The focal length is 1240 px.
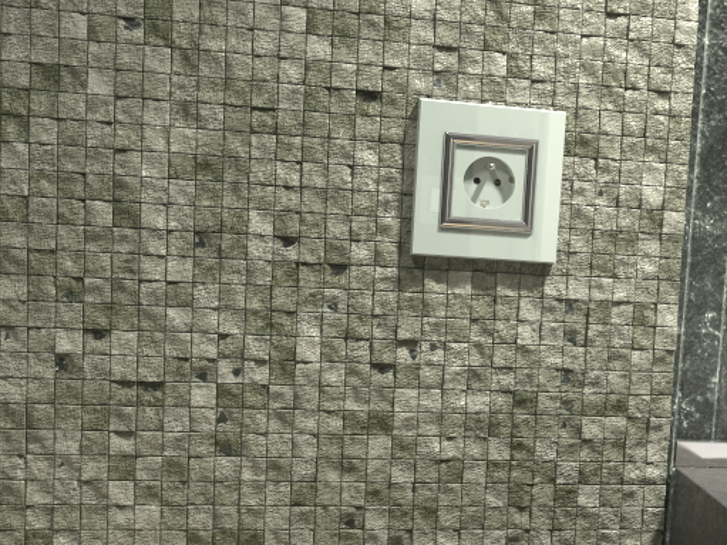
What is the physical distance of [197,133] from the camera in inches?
41.2

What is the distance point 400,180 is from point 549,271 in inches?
5.8

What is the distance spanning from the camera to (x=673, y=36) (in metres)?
1.06

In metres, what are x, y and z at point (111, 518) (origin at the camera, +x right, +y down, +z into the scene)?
(-0.20, 0.20, 1.07)

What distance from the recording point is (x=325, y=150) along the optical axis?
105cm

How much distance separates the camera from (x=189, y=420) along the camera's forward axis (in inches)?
41.8

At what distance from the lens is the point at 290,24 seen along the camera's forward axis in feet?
3.42

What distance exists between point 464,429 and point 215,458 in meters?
0.21

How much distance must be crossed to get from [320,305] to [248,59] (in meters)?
0.20

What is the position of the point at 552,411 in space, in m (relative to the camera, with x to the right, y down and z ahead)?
(0.16, 0.12, 1.07)

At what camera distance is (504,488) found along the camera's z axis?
1073 millimetres

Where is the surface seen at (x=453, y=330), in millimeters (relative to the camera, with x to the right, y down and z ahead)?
(76, 49, 1063)

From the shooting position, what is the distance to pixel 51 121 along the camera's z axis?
1.04 metres

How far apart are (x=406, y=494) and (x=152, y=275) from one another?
27 cm

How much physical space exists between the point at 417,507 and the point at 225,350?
207 millimetres

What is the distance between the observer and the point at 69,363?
3.47ft

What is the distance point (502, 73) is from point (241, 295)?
0.93 feet

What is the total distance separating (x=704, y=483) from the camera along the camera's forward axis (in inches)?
40.0
